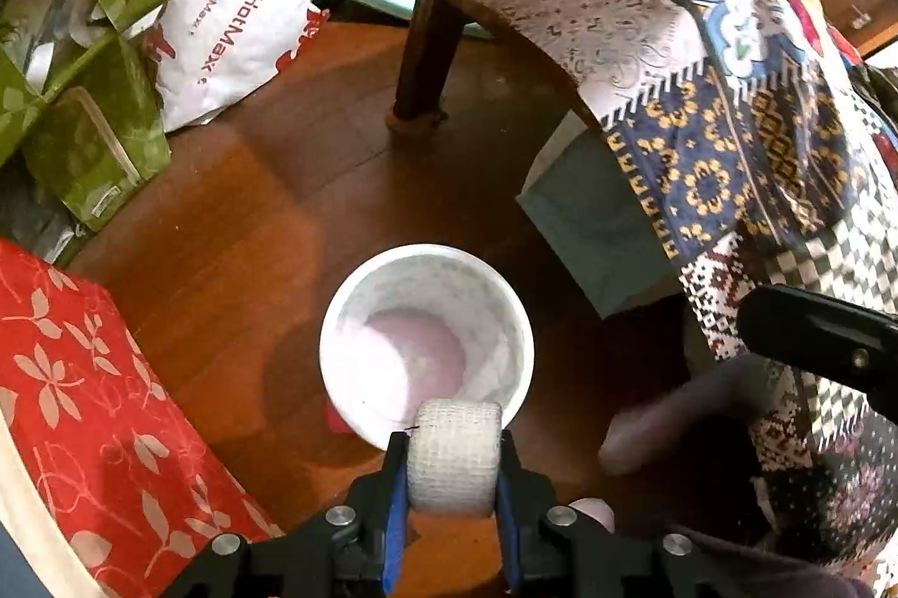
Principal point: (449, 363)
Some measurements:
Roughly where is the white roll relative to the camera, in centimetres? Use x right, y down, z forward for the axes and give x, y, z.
(0.0, 3.0, 10.0)
